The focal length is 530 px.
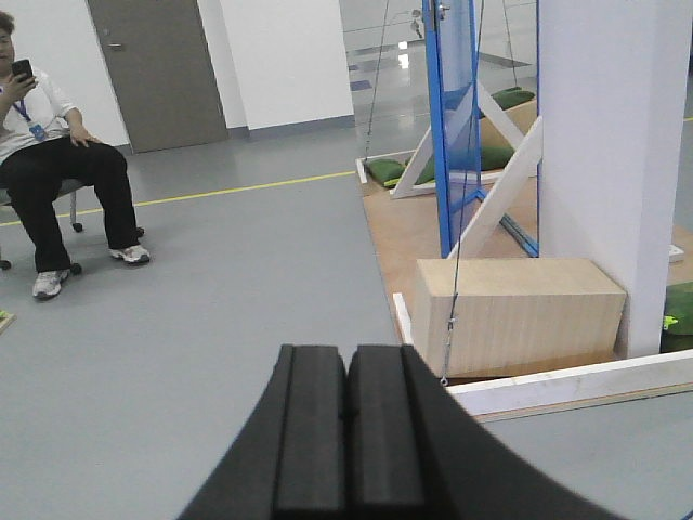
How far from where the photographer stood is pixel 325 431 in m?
0.091

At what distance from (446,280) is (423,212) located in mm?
1351

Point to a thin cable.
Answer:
[461, 218]

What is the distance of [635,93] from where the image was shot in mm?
1195

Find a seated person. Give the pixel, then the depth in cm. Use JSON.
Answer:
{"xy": [49, 163], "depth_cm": 243.6}

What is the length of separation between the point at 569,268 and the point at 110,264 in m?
2.218

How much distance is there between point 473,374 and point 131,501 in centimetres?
90.7

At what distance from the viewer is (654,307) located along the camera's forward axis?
134.8cm

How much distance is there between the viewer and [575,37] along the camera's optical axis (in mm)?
1433

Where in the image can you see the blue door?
(455, 119)

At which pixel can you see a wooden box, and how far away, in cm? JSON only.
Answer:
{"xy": [513, 313], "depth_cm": 136.1}

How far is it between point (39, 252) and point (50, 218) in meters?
0.172

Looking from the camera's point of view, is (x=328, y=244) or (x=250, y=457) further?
(x=328, y=244)

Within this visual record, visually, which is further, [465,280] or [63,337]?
[63,337]

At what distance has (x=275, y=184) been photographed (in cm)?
363.9

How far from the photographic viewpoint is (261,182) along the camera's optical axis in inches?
147.61

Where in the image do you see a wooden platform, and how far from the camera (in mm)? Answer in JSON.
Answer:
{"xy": [406, 233], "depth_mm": 2525}

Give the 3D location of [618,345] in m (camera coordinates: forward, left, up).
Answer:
(1.428, -0.727, -0.267)

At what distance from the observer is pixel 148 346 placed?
1.969 m

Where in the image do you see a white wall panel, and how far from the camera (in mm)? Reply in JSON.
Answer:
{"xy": [607, 151], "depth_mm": 1355}

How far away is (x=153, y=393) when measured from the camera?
5.564 ft

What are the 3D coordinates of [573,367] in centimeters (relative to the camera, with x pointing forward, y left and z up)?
(137.2, -58.3, -31.5)

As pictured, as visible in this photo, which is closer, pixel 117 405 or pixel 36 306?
pixel 117 405
